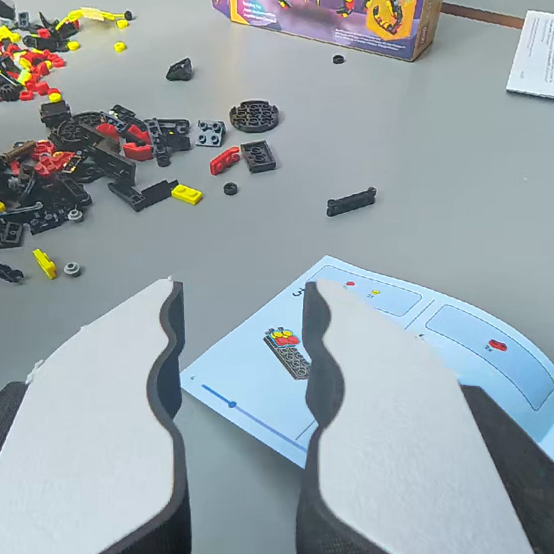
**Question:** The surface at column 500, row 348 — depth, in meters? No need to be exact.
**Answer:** I'd say 0.21 m.

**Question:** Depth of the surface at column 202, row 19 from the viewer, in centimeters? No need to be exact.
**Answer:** 47 cm.

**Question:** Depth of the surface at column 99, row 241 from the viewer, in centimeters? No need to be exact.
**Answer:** That's 29 cm.

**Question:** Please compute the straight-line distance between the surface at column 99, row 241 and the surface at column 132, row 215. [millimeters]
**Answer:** It comes to 25 mm.

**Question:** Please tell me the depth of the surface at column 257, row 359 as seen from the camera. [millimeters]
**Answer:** That's 226 mm.

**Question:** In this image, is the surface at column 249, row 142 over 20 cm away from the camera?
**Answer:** Yes

